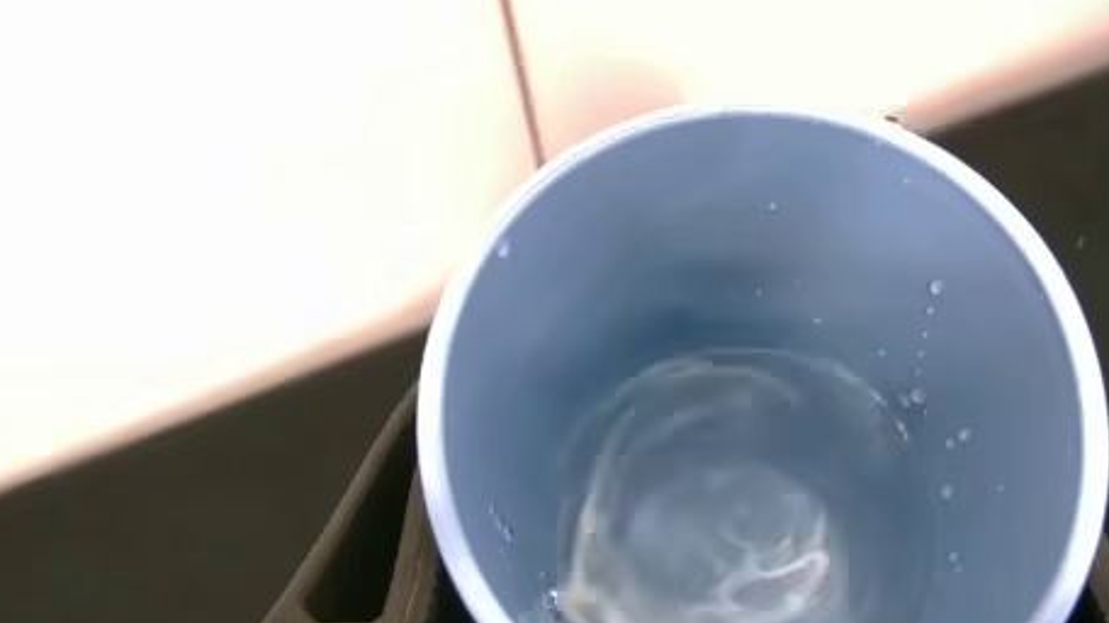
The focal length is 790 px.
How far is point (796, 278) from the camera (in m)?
0.111
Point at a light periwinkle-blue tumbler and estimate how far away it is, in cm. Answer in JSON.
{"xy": [767, 441], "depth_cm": 13.1}
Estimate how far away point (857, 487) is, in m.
0.125
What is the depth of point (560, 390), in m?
0.113
